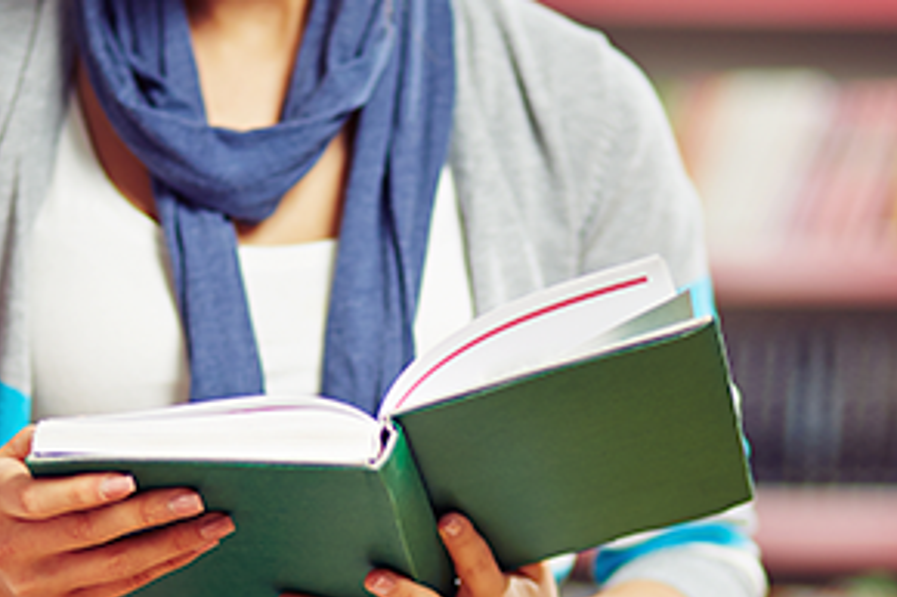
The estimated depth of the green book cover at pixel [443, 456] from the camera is 103.8 centimeters.
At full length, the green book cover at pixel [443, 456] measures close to 35.1 centimeters.
